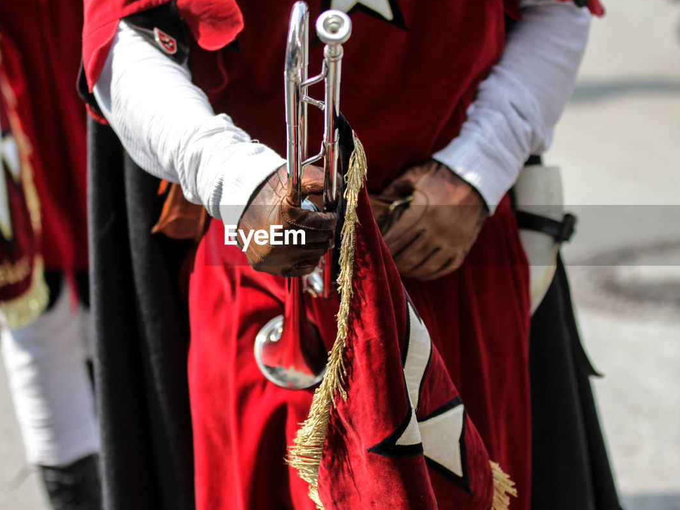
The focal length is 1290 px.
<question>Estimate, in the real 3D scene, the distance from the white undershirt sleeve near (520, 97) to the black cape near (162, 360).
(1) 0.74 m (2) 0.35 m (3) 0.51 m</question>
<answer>3</answer>
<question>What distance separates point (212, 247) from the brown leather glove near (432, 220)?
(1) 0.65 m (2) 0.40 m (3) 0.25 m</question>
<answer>3</answer>
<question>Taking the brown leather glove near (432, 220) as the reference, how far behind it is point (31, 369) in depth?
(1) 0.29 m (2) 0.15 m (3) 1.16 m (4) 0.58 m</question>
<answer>4</answer>
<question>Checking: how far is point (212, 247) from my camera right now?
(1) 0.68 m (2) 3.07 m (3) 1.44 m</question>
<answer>3</answer>
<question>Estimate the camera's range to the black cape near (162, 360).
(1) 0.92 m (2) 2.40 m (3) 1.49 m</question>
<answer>3</answer>
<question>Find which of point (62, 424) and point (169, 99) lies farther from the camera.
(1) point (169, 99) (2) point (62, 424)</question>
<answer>2</answer>
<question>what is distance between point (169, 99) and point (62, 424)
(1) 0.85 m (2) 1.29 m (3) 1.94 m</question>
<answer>1</answer>
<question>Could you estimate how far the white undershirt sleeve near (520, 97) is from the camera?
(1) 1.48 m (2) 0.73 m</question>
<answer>1</answer>
